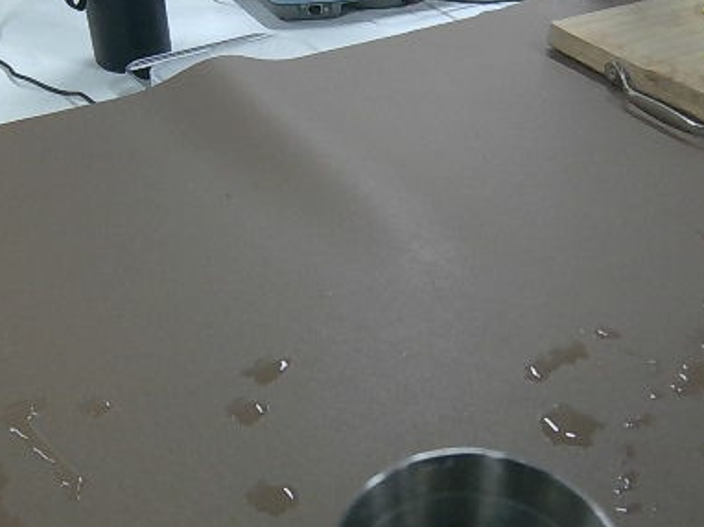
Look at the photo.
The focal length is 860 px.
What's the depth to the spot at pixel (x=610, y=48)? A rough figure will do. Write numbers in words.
fifty-three centimetres
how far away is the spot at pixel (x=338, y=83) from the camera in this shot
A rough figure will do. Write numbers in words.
fifty-three centimetres
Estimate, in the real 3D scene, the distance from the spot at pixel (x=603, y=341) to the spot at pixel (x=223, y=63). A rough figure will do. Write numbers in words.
thirty-two centimetres
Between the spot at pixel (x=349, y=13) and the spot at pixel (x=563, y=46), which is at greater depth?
the spot at pixel (x=349, y=13)
